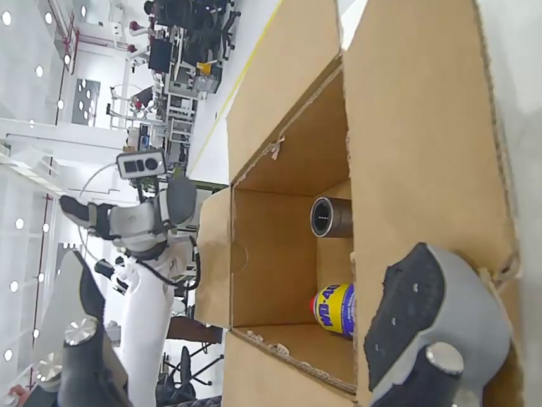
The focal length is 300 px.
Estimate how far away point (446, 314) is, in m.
0.072
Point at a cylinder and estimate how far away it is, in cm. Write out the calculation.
Location: (329, 217)
Edge pixels: (331, 197), (331, 238)
Size in the image = 238 - 197 = 41 px
Real size ≈ 5.0 cm
Depth = focal length * real size / size in the image = 300 * 5.0 / 41 = 36.6 cm
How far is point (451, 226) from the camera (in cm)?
11.5
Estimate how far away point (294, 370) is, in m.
0.256
